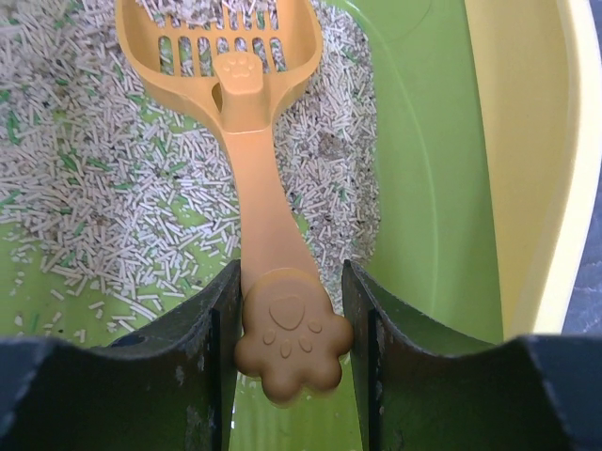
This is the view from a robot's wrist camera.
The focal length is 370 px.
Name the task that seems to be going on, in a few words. Scooping a cat litter box.
I'd like to know the distance between the orange slotted scoop near (246,122) and point (428,423). 13.1 cm
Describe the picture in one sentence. A black gripper holds an orange slotted scoop with a paw-shaped handle end over a green tray scattered with pale and green litter pellets.
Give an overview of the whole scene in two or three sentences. Two black gripper fingers are at the handle of an orange slotted scoop, whose end is shaped like a paw. Beneath it is a green-bottomed container with whitish pellets and some green ones spread mostly over the left and middle. A cream-colored curved rim runs along the right side, with a dark grayish surface beyond it.
